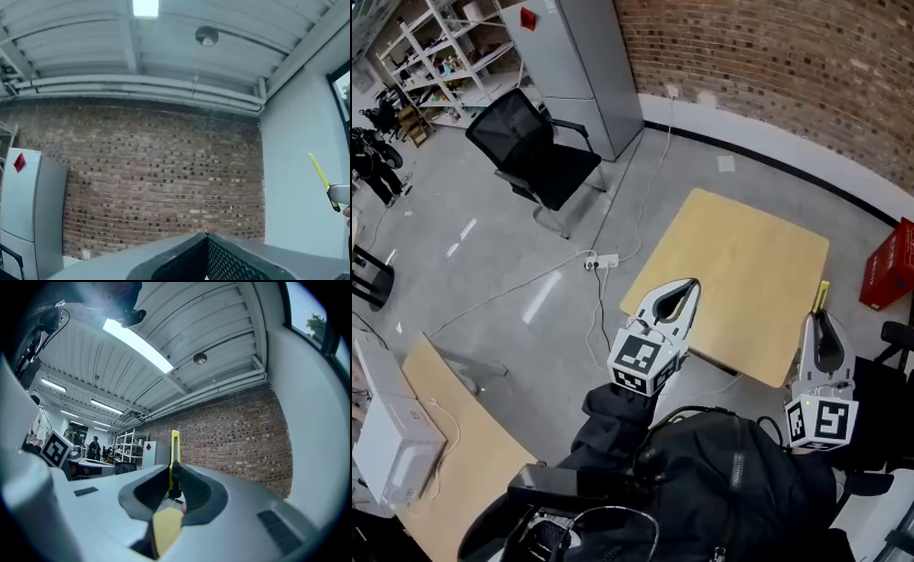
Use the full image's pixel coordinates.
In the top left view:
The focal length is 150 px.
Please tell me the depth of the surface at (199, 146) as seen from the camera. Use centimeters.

roughly 183.8 cm

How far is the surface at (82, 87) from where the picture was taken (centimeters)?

roughly 174.9 cm

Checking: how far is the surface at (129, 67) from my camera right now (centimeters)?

roughly 169.6 cm

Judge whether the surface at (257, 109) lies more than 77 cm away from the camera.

yes

